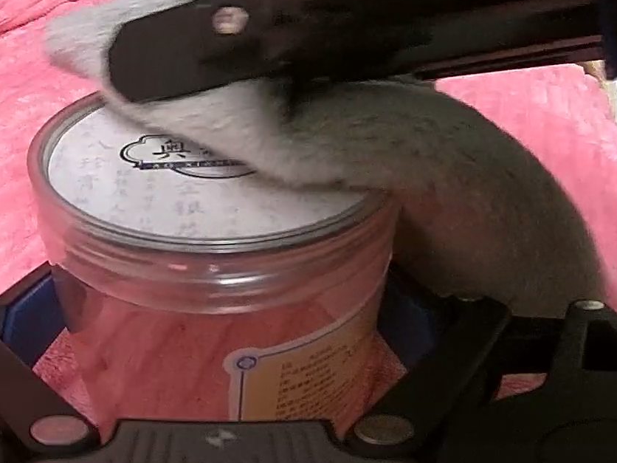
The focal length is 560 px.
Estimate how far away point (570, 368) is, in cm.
6.6
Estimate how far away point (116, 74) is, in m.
0.12
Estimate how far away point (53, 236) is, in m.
0.11
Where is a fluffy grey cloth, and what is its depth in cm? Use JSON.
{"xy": [487, 223], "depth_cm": 9.9}
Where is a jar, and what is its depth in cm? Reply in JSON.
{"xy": [216, 292], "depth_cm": 9.5}
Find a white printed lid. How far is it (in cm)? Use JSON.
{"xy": [163, 189], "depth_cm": 10.6}
